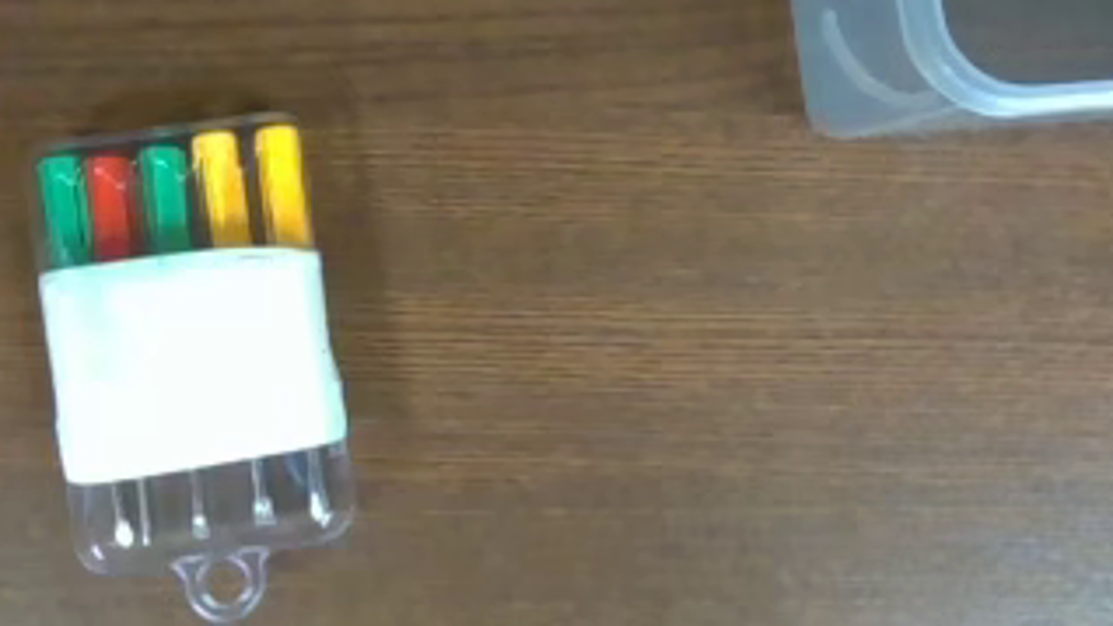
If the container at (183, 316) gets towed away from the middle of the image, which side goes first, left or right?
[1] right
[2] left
2

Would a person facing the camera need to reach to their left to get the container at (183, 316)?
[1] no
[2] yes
1

